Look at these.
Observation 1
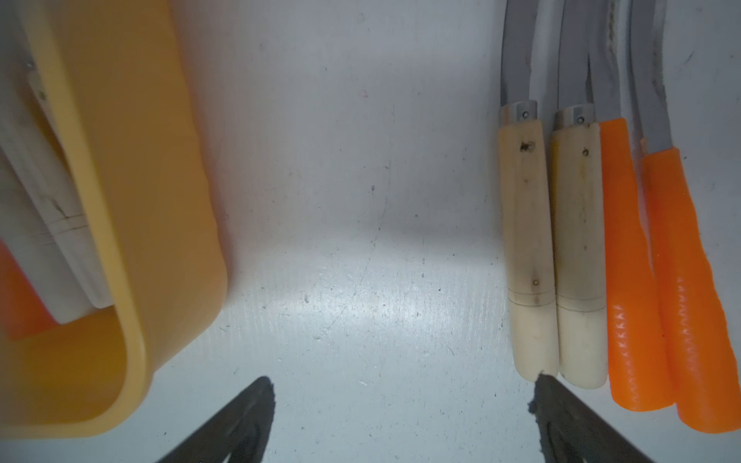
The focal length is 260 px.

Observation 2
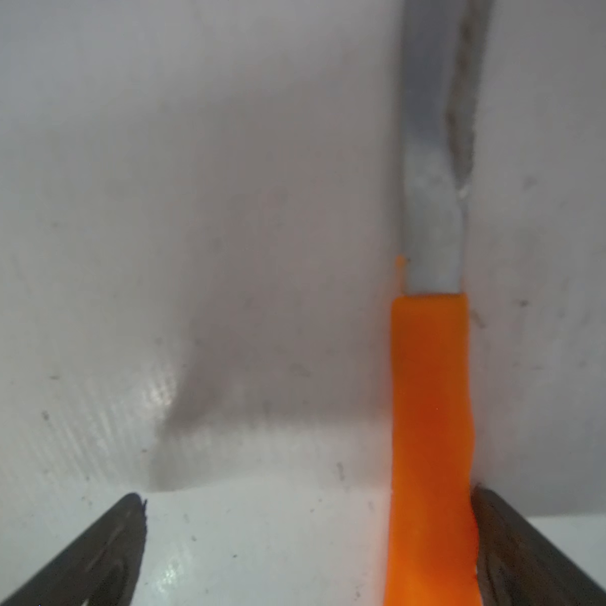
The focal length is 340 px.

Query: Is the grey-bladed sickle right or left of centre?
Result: right
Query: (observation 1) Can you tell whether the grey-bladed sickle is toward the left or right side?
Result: right
